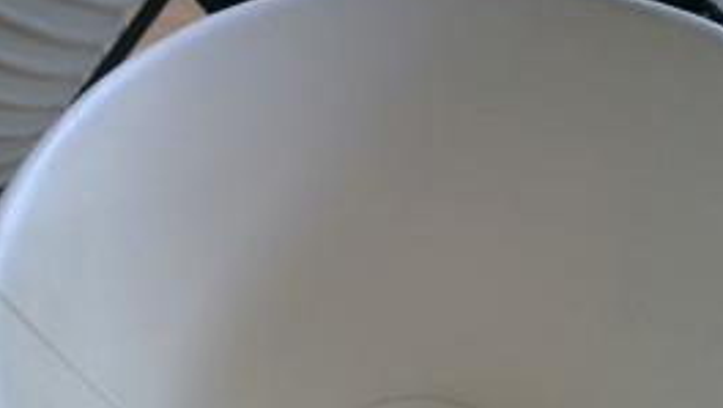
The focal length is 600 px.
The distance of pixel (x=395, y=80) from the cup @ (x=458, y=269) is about 51 millimetres.
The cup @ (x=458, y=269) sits 143 millimetres from the camera.
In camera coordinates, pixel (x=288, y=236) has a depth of 126 millimetres.
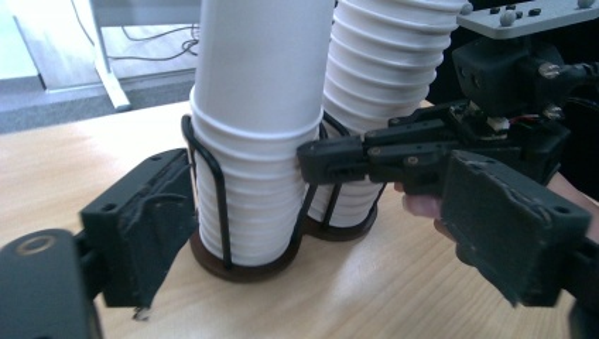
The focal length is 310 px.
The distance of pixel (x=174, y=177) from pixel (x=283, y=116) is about 99 millimetres.
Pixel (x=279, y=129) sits 180 millimetres from the camera.
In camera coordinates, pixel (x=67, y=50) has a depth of 1736 millimetres.
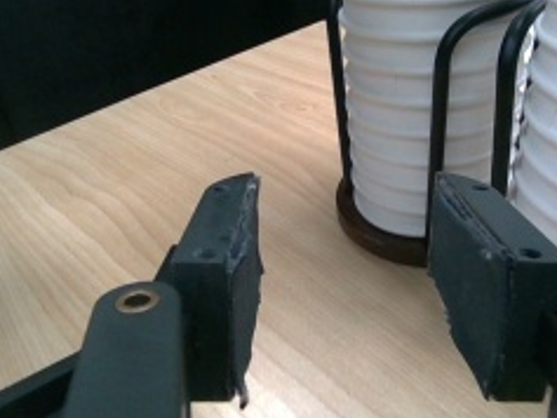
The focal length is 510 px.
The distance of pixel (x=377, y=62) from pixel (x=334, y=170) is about 136 millimetres.
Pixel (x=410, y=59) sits 205 millimetres from the camera.
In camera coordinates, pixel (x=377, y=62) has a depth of 216 millimetres.
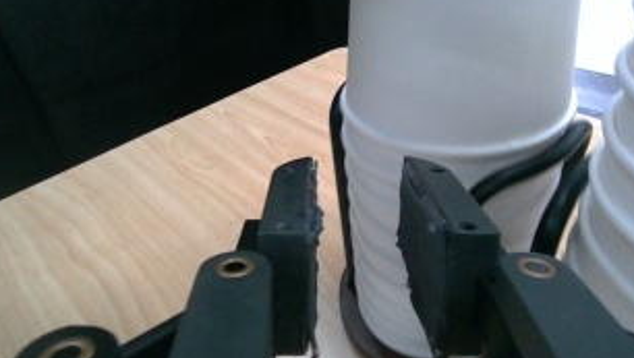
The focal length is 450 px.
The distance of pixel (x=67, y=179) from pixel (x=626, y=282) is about 415 millimetres.
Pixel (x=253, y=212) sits 334 millimetres from the camera.
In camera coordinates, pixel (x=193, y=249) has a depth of 310 millimetres.
